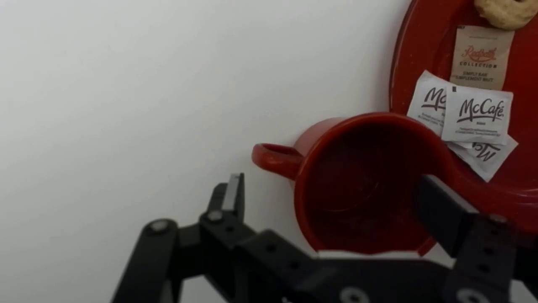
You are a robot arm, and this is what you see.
What's the grasp width for the tan packet @ column 482, row 42? I need it in mm. Answer in JSON.
Answer: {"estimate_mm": 42}
How far into the scene is the red cup, counting from the camera? I need it in mm. Answer in JSON.
Answer: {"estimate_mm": 243}
